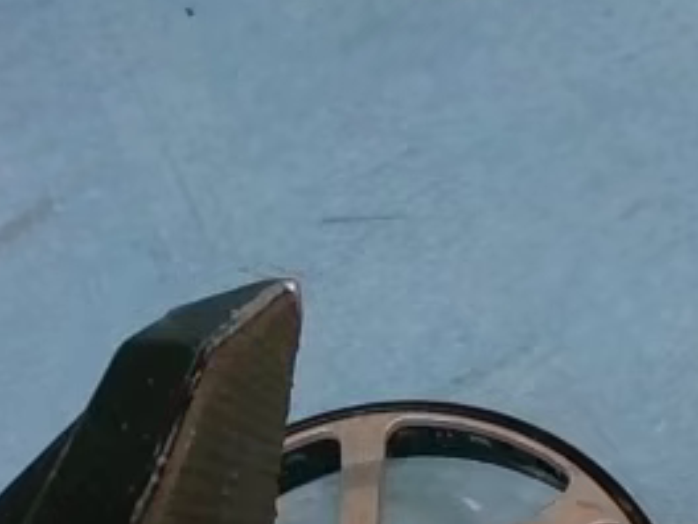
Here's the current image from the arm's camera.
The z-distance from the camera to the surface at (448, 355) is 197 mm.
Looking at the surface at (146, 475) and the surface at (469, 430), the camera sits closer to the surface at (146, 475).
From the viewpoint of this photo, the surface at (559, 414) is 189 mm away.
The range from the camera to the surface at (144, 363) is 83 mm.
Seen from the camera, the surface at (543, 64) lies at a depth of 242 mm.
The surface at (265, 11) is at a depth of 255 mm.
